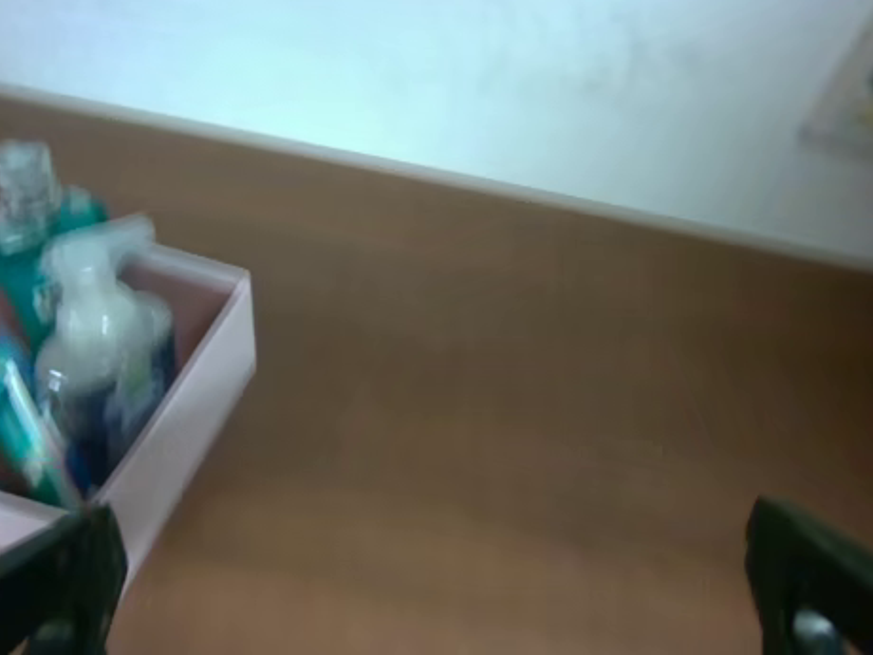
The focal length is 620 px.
Operator: Would the hand remain short of the teal bottle at pixel (42,215) following a 0.13 m forward move along its axis? Return a boolean.
Robot: True
Operator: does the gripper need to shift right to line up with the teal bottle at pixel (42,215)
Return a boolean.
Robot: False
